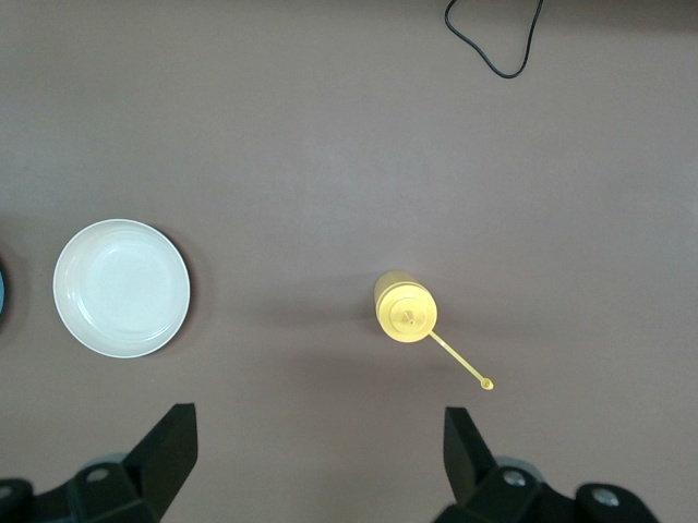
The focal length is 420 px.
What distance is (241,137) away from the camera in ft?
1.960

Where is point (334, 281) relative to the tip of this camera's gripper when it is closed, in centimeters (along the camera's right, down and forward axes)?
(-1.4, -3.4, 44.2)

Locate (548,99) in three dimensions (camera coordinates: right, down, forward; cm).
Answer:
(27.2, -22.7, 58.0)

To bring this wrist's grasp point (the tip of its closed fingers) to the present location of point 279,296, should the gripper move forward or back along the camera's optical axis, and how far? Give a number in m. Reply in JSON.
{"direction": "forward", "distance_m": 0.446}

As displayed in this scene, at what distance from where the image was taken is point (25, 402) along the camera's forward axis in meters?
0.634

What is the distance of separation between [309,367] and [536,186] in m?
0.413

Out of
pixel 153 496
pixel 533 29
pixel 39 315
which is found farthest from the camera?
pixel 39 315

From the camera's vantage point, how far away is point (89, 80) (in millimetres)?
599

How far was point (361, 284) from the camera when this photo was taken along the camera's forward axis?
0.605 meters

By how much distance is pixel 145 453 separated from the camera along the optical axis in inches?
4.60

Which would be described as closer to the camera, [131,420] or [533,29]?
[533,29]

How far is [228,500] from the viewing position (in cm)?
63.4

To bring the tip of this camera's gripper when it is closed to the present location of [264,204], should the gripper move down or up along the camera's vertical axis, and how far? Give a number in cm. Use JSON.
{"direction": "up", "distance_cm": 14.4}

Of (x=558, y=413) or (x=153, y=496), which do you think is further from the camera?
(x=558, y=413)

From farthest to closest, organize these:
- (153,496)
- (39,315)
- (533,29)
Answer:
(39,315) → (533,29) → (153,496)

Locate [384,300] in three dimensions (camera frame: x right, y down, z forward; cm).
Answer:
(3.4, 3.8, 43.6)

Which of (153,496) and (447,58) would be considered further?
(447,58)

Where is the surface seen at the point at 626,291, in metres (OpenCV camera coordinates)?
(0.390, 0.040, 0.594)

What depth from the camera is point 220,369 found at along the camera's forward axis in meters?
0.620

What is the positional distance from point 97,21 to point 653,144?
2.624ft

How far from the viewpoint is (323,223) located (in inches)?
23.67

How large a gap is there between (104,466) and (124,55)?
65.2 centimetres

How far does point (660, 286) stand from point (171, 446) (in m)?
0.676

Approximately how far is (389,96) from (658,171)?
1.272 ft

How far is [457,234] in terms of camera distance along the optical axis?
0.596m

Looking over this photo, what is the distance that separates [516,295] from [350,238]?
0.820 ft

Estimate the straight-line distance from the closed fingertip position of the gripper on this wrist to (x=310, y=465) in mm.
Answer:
524
